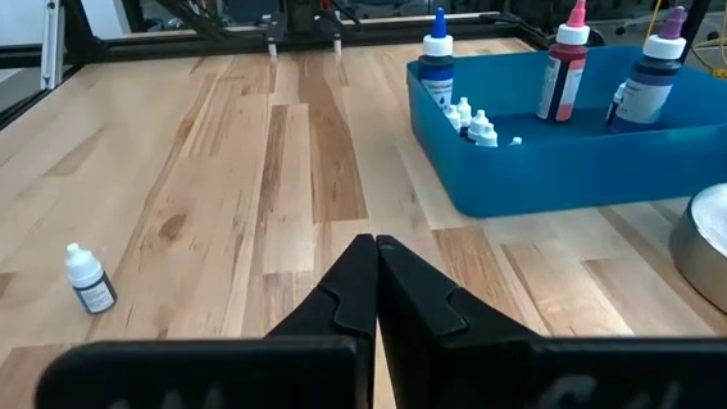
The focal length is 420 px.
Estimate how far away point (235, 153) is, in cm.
42.1
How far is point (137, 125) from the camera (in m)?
0.487
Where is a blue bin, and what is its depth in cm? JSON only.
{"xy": [578, 166], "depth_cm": 29.5}
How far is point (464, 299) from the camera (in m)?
0.069
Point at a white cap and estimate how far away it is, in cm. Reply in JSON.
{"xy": [85, 272], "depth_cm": 24.4}
